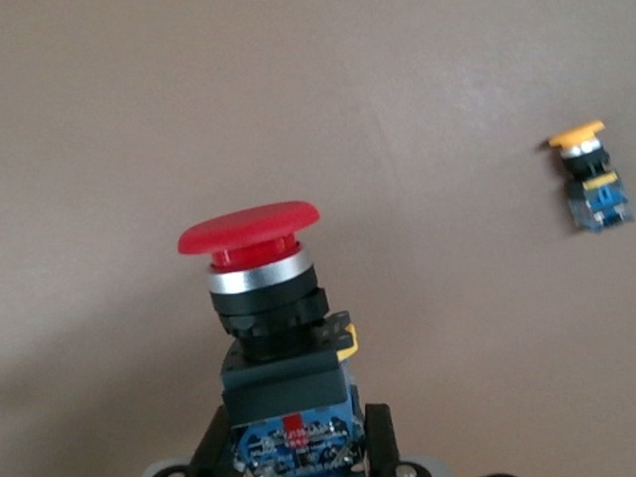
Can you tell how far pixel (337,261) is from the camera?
Maybe 42.2 cm.
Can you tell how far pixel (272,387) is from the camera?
Maybe 13.3 cm.
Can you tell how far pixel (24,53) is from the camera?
Maybe 42.2 cm.
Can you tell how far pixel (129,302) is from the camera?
Maybe 44.1 cm.
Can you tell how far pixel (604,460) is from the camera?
Maybe 42.1 cm.
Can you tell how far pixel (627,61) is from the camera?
Maybe 38.3 cm.
